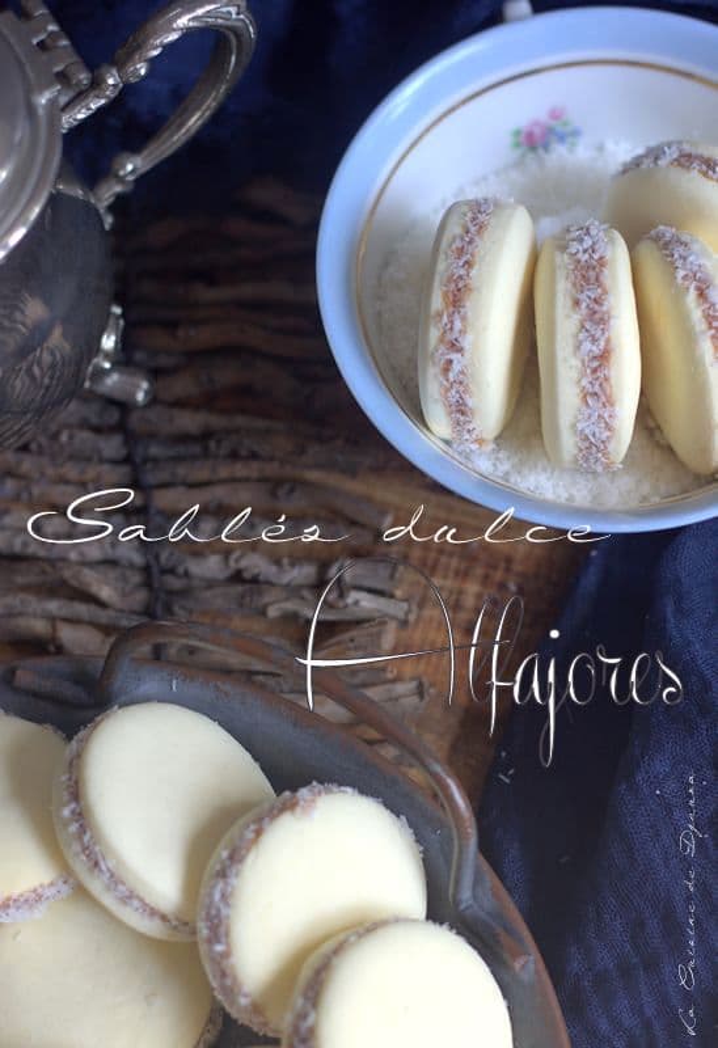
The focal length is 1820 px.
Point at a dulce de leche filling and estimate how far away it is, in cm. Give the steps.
Pixel: (459, 322)
Edges: (453, 440), (472, 202)
Apparent span = sqrt((472 - 453)^2 + (440 - 202)^2) = 239 px
True span: about 5.1 cm
Depth = focal length * true span / apparent span = 1820 * 5.1 / 239 = 38.8 cm
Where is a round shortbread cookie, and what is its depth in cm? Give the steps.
Pixel: (300, 892)
Edges: (211, 981), (384, 808)
Apparent span = sqrt((384 - 211)^2 + (981 - 808)^2) = 245 px
True span: about 4.9 cm
Depth = focal length * true span / apparent span = 1820 * 4.9 / 245 = 36.4 cm
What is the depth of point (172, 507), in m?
0.445
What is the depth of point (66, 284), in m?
0.386
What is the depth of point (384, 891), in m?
0.370
